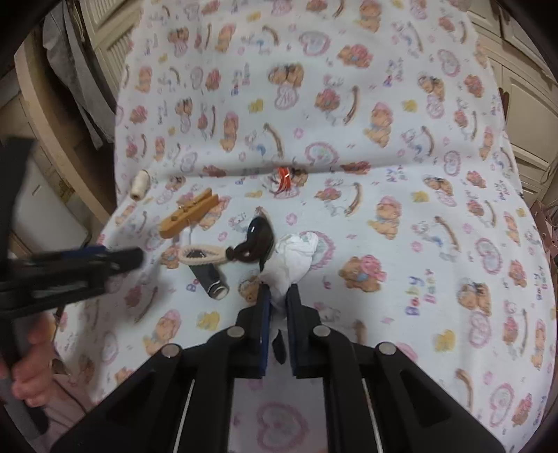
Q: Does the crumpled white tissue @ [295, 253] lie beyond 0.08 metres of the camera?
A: yes
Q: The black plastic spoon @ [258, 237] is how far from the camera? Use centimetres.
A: 16.0
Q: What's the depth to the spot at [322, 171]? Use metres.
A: 0.214
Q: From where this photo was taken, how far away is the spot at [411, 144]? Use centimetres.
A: 17.6
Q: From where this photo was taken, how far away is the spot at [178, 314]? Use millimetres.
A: 149
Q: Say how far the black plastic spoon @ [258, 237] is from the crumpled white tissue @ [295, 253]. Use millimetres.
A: 34
